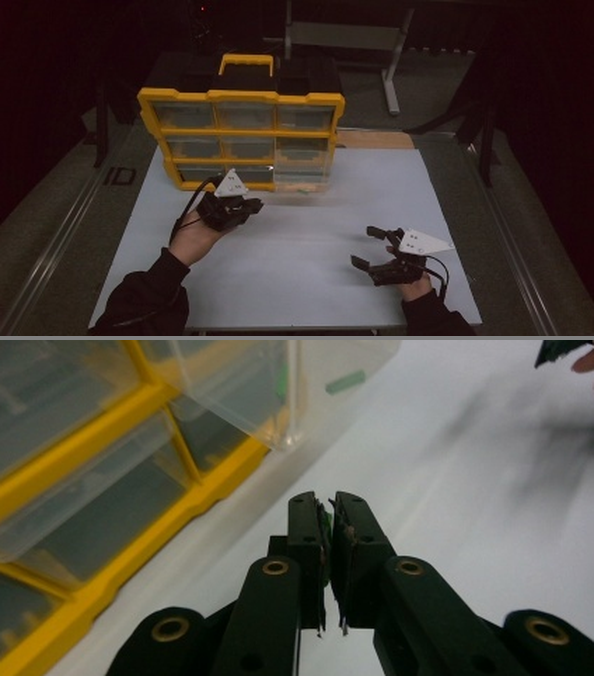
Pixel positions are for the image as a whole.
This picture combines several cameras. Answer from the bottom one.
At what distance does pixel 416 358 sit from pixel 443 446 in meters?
0.15

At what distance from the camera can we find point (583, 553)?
242 millimetres

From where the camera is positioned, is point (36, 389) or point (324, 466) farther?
point (324, 466)

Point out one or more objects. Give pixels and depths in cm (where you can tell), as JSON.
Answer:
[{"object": "yellow organizer", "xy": [135, 514], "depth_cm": 22.3}, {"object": "clear drawer", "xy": [278, 388]}]

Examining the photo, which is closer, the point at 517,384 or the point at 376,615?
the point at 376,615

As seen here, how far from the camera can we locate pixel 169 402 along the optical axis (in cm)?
18.9

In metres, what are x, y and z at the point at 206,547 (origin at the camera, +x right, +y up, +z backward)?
(-0.075, -0.033, -0.255)

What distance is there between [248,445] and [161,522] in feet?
0.33

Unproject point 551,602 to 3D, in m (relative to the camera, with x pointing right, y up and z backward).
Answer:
(0.185, -0.069, -0.224)

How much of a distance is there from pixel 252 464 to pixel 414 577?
0.23 meters

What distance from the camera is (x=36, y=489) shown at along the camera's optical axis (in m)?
0.15

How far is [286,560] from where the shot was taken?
7.3 centimetres

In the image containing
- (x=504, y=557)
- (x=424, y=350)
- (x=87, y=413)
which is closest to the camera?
(x=87, y=413)

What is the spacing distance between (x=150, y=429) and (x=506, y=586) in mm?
271

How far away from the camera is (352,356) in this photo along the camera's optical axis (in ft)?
0.48

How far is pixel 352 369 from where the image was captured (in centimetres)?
15.5

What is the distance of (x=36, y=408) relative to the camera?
0.14 meters

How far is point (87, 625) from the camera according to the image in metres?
0.22
